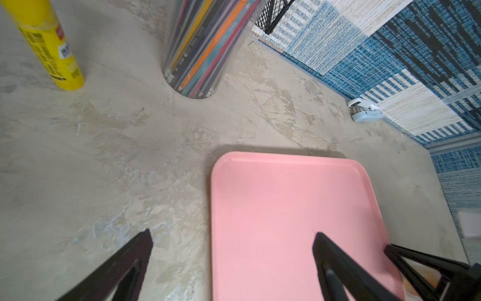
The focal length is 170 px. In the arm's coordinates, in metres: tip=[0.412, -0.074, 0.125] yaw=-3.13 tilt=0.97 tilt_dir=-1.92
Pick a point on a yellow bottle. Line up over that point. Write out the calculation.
Yellow bottle: pixel (49, 44)
Going straight down, the gripper lands at: (188, 233)
Offset right in the picture ~ -0.134 m
Offset up in the picture ~ 0.127 m
Picture right, in the arm's axes = (cos(yaw), sin(yaw)) = (cos(-3.13), sin(-3.13)) = (-1.000, -0.012)
Picture up, in the arm's axes = (-sin(yaw), cos(yaw)) = (0.012, -1.000)
Move = offset right * picture right + offset up * picture up = -0.134 * (-1.000, -0.012) + 0.127 * (0.012, -1.000) = (0.136, -0.125) m
Target = tip + move = (0.412, -0.074) + (0.136, -0.125) = (0.548, -0.199) m
Distance to move = sqrt(0.136**2 + (-0.125)**2) = 0.185 m
Lined up before moving (within 0.02 m)? 0.185 >= 0.02, so no
